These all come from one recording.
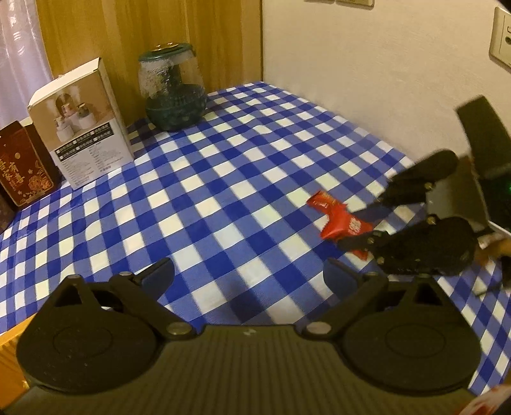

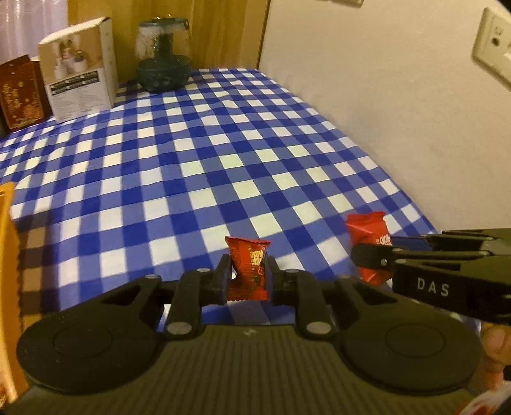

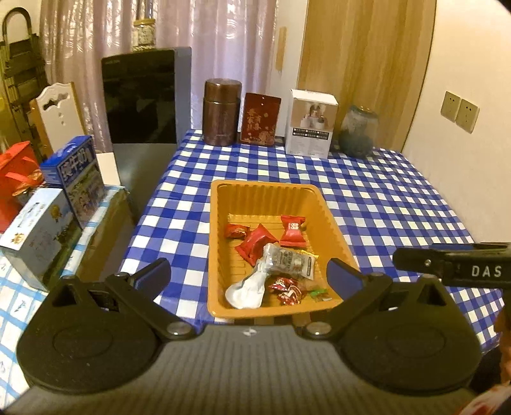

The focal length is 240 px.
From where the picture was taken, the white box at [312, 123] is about 64.8 centimetres away.
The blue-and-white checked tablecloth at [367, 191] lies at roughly 59.2 centimetres from the camera.
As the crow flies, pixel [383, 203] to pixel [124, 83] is 95.9 centimetres.
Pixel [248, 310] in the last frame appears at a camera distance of 25.4 centimetres.
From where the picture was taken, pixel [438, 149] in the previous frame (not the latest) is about 25.7 centimetres away.
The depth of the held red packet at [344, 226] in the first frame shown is 24.9 centimetres.
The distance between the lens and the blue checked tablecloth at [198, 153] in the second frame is 32.6 centimetres.
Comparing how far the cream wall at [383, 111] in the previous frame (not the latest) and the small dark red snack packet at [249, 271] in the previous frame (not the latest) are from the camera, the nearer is the small dark red snack packet.
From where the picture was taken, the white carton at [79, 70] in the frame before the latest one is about 30.4 centimetres away.
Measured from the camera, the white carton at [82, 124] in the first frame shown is 29.2 centimetres away.
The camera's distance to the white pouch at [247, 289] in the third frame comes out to 30.6 centimetres.
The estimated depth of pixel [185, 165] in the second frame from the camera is 30.5 centimetres.
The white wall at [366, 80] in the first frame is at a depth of 36.9 centimetres.
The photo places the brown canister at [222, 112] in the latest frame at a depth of 65.5 centimetres.
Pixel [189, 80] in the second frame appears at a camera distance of 50.5 centimetres.
